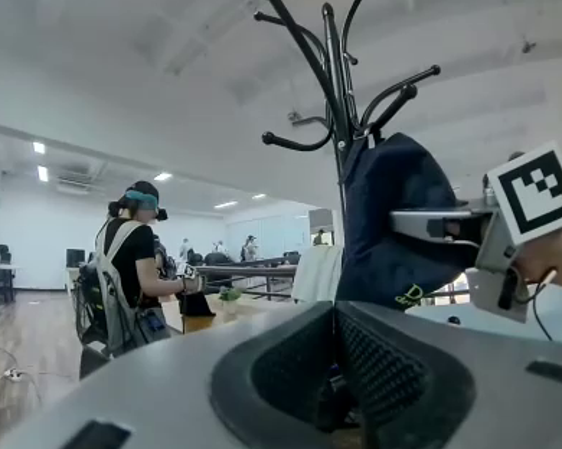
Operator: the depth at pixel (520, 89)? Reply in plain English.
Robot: Pixel (520, 89) is at a depth of 1.97 m.
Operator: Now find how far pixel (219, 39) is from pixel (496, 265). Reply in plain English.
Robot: The distance of pixel (496, 265) from pixel (219, 39) is about 2.88 m.
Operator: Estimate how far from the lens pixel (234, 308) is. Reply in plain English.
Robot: Relative to the camera, pixel (234, 308) sits at a depth of 1.60 m.
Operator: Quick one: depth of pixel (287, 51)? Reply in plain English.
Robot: The estimated depth of pixel (287, 51) from the camera is 2.24 m.
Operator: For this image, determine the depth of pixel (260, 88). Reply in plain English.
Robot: Measured from the camera, pixel (260, 88) is 2.98 m away.
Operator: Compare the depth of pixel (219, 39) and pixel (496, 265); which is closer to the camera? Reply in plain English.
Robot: In this photo, of pixel (219, 39) and pixel (496, 265), the one closer to the camera is pixel (496, 265).
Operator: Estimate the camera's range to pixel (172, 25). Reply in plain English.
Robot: The image puts pixel (172, 25) at a depth of 1.70 m.
